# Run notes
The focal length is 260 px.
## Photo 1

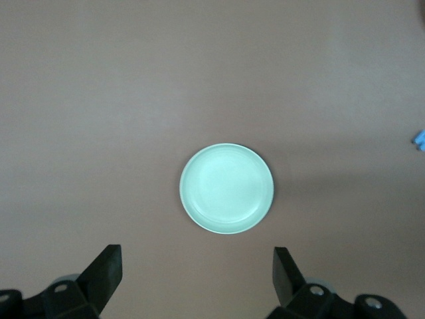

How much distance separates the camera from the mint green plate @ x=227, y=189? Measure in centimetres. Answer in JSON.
{"result_cm": 57.3}
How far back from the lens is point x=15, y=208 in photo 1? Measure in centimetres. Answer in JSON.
{"result_cm": 59.7}
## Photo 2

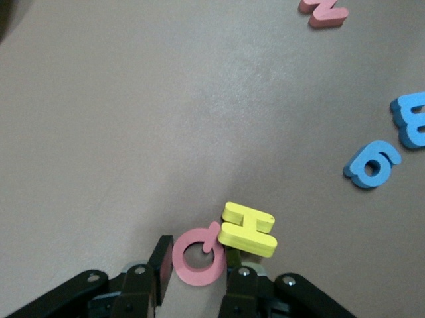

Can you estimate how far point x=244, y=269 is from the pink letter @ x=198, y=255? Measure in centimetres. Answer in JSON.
{"result_cm": 4.6}
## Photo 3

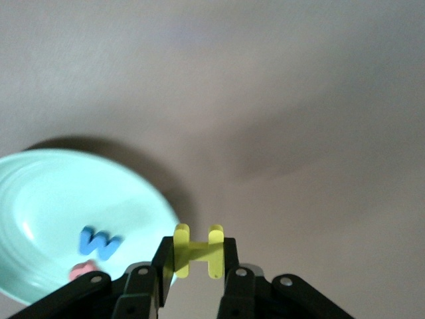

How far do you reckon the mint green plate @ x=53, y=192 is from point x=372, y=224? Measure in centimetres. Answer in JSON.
{"result_cm": 32.7}
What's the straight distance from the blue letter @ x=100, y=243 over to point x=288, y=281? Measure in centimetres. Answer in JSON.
{"result_cm": 20.8}
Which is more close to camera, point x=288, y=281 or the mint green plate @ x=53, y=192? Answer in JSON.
{"result": "point x=288, y=281"}
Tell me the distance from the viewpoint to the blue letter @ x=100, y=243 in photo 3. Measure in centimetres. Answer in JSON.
{"result_cm": 25.4}
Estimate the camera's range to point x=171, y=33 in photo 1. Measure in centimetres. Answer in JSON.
{"result_cm": 53.4}
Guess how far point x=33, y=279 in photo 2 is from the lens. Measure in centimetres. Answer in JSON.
{"result_cm": 15.4}
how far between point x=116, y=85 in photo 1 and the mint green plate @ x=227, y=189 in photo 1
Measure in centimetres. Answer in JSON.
{"result_cm": 33.0}
